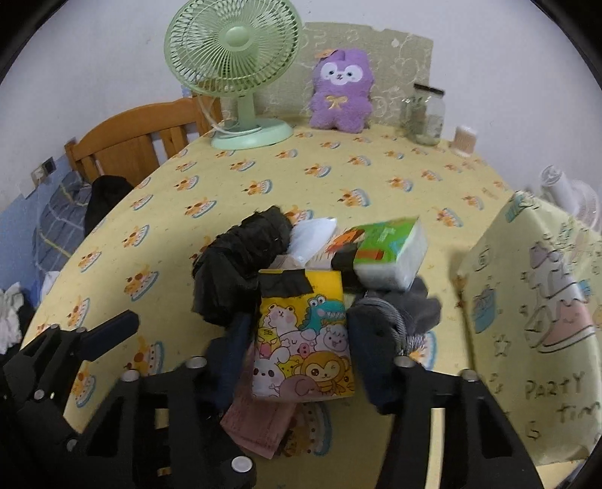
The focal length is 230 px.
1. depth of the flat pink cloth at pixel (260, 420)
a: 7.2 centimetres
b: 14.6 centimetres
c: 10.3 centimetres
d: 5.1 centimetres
c
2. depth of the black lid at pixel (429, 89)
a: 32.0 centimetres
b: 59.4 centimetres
a
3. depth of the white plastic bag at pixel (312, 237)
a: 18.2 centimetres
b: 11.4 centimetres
a
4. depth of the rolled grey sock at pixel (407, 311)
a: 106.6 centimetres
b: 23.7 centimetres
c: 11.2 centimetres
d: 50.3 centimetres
c
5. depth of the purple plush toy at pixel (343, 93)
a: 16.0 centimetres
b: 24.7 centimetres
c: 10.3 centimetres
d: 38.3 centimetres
d
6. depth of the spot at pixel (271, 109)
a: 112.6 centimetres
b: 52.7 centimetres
b
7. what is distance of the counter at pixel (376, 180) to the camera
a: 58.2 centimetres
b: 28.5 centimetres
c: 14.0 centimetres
b
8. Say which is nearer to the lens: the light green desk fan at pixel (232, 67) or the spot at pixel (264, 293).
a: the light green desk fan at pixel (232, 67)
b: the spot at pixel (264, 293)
b
